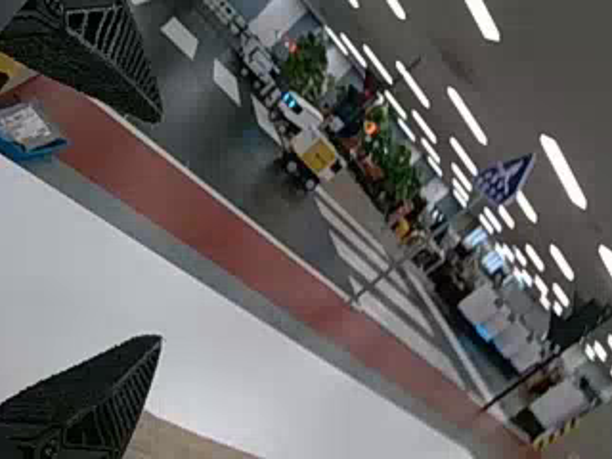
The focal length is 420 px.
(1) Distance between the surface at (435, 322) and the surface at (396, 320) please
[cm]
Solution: about 211.6 cm
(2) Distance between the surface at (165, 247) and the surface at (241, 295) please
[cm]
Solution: about 51.7 cm
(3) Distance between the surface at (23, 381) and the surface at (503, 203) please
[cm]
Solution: about 336.2 cm
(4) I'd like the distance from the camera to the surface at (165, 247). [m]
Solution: about 2.125 m
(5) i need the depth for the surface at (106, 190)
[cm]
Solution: about 206.5 cm
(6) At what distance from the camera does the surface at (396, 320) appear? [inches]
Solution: about 188.8 in
